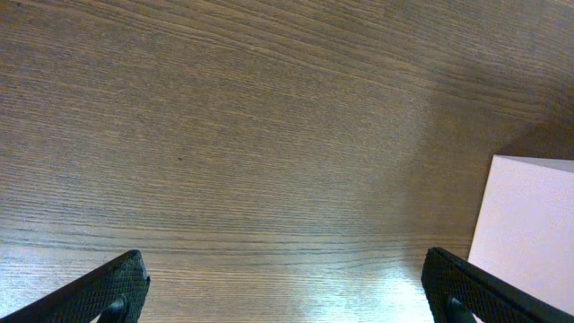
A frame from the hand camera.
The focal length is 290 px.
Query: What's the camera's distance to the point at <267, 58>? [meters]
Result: I'd say 0.218m.
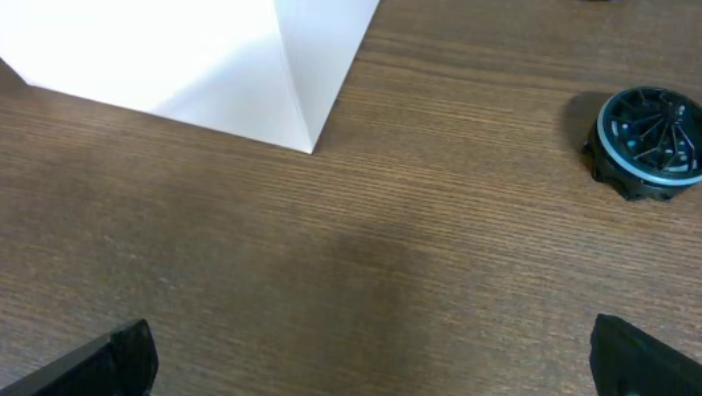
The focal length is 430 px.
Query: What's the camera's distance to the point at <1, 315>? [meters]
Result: I'd say 0.195m.
